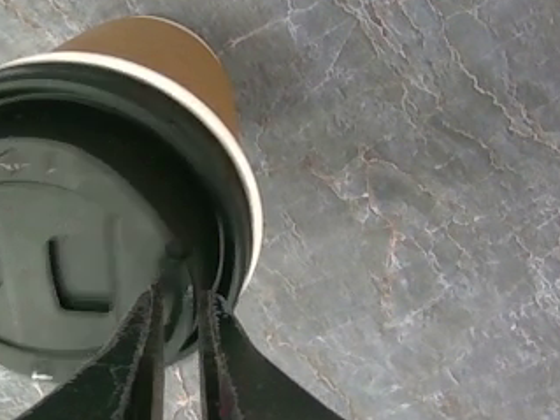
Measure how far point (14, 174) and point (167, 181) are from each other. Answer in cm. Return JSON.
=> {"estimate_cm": 3.2}
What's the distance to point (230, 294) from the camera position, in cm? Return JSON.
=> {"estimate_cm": 16.6}
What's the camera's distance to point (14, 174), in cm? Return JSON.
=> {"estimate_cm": 14.0}
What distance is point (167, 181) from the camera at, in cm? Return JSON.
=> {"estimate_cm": 14.7}
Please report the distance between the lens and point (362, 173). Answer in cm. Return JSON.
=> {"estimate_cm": 26.6}
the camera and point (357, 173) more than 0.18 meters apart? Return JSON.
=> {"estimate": true}
